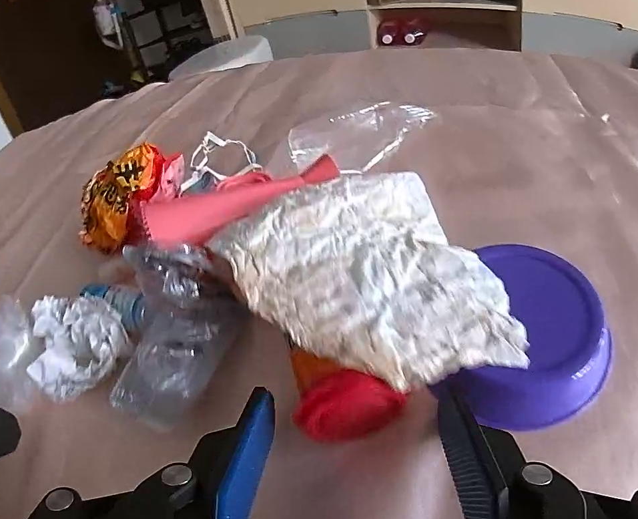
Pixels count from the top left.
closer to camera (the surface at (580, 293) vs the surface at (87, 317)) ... The surface at (580, 293)
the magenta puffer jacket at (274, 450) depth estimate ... Not found
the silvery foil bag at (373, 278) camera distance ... 4.8 inches
